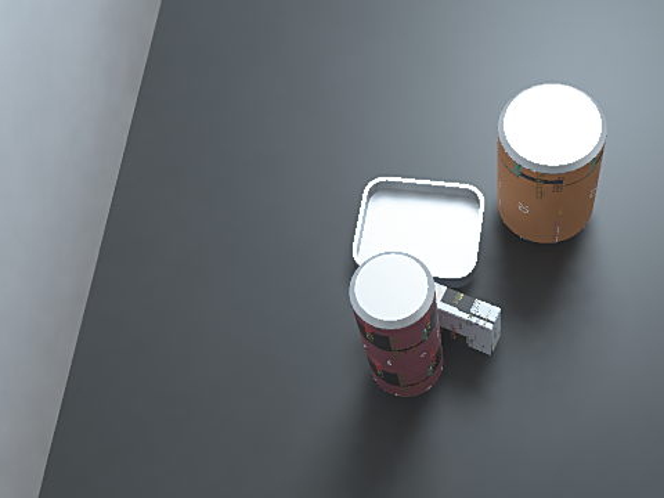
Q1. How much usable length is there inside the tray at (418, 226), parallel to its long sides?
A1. about 8.8cm

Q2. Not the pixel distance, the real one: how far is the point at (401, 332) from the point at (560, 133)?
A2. about 18.3cm

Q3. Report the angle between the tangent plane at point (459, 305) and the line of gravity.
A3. about 90 degrees

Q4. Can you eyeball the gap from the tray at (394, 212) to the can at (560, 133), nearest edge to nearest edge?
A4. about 1.0cm

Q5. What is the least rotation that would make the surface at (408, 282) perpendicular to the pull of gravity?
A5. about 0 degrees

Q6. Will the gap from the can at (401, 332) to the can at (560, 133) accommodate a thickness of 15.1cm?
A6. no

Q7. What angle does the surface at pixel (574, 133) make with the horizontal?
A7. about 0 degrees

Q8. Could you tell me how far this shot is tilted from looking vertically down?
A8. about 28 degrees

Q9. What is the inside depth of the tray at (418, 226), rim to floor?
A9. about 1.4cm

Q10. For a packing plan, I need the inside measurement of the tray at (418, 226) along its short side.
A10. about 7.5cm

